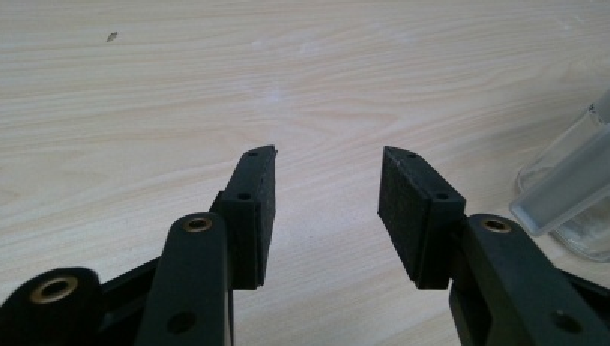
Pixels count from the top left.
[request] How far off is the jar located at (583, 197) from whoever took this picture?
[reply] It's roughly 0.15 m from the lens.
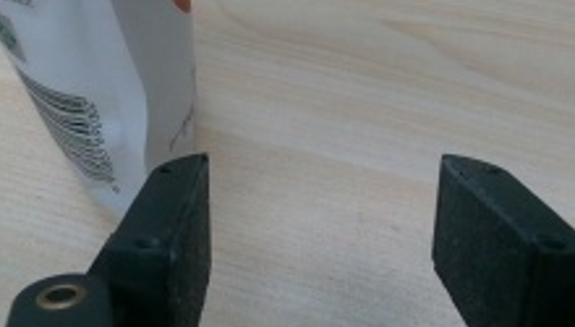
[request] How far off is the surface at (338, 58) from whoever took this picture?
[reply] It's roughly 0.20 m from the lens.
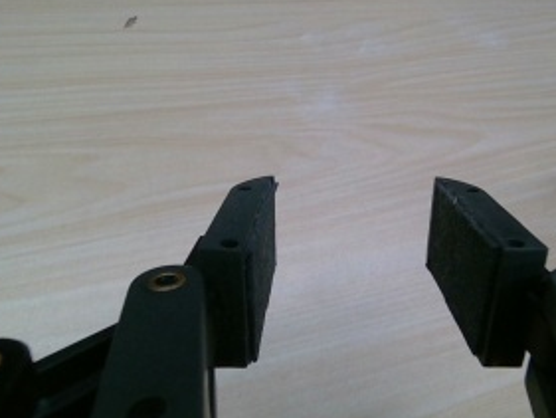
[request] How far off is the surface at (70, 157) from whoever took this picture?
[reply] It's roughly 0.22 m from the lens.
